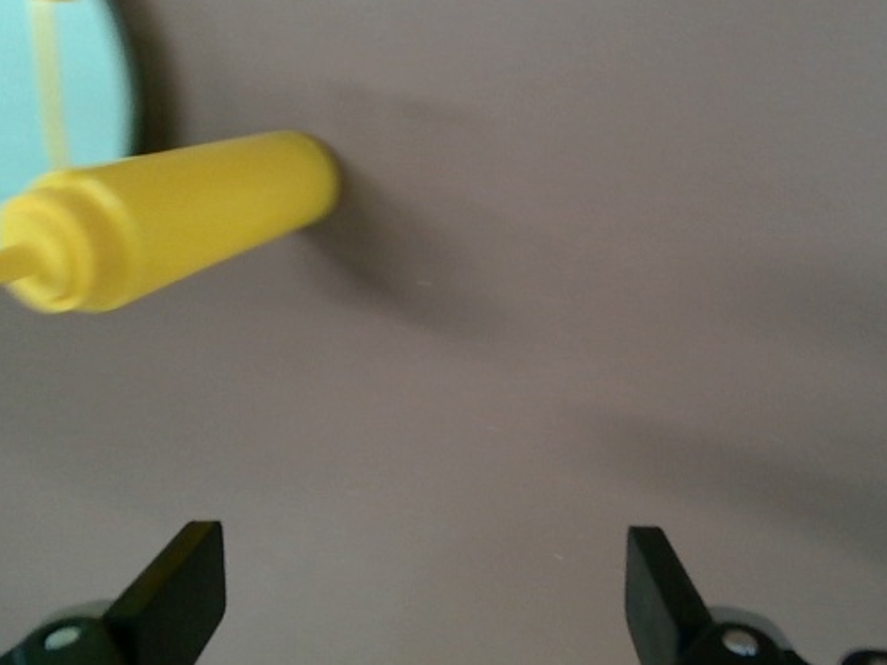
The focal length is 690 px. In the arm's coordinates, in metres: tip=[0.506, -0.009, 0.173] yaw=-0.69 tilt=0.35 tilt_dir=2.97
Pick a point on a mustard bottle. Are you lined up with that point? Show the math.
Mustard bottle: at (155, 240)
Spot straight below the gripper: (560, 317)
Gap right in the picture ≈ -0.112 m
Gap up in the picture ≈ 0.058 m
Picture right, in the arm's axes = (cos(yaw), sin(yaw)) = (cos(-0.69), sin(-0.69)) = (0.771, -0.637)
Picture up, in the arm's axes = (-sin(yaw), cos(yaw)) = (0.637, 0.771)
Move = gap right × picture right + gap up × picture up = -0.112 × (0.771, -0.637) + 0.058 × (0.637, 0.771) = (-0.049, 0.116) m
New position = tip + move = (0.506, -0.009) + (-0.049, 0.116) = (0.457, 0.107) m
Distance to move = √((-0.049)² + 0.116²) = 0.126 m
Lined up (within 0.02 m)? 0.126 ≥ 0.02, so no
